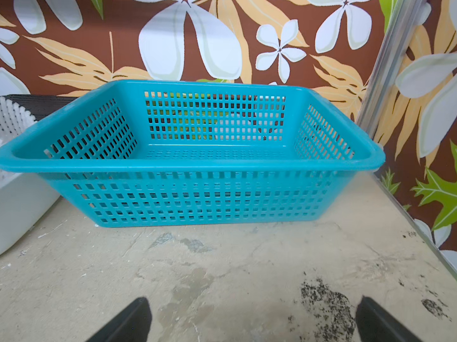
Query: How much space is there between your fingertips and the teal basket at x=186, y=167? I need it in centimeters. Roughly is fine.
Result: The fingertips are 12 cm from the teal basket.
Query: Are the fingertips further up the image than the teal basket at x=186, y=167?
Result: No.
